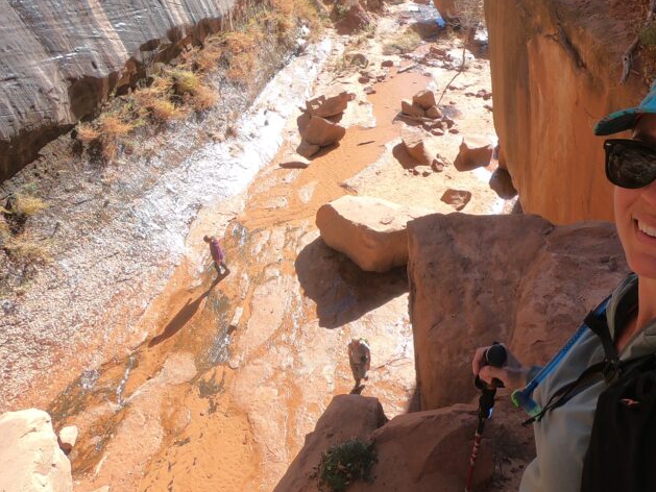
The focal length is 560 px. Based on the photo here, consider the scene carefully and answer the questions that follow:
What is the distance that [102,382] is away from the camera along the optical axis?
754cm

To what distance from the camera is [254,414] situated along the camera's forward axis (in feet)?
22.6

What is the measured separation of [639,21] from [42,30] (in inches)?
324

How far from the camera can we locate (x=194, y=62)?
11628mm

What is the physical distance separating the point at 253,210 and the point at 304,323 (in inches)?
119

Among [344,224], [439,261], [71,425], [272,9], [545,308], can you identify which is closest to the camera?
[545,308]

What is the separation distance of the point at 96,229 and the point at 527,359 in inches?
300

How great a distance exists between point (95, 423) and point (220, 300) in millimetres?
2235

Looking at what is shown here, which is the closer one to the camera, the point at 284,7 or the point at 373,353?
the point at 373,353

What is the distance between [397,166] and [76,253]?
5712 millimetres

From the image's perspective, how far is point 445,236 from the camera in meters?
4.26

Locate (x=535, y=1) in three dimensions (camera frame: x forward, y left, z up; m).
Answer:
(5.58, -2.21, 2.60)

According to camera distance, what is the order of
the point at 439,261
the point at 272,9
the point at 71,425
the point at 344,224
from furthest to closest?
the point at 272,9
the point at 344,224
the point at 71,425
the point at 439,261

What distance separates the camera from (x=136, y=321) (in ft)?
27.3

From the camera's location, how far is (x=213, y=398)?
7163 millimetres

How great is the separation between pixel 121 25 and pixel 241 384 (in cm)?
666

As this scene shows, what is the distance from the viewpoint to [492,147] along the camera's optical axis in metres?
10.7

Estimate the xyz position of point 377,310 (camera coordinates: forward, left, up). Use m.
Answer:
(7.98, -0.73, -0.91)

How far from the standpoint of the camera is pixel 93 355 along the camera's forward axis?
7849 mm

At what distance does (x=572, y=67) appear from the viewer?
4876mm

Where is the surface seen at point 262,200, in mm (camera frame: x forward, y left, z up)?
(10498, 1148, 843)

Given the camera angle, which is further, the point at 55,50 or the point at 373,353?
the point at 55,50
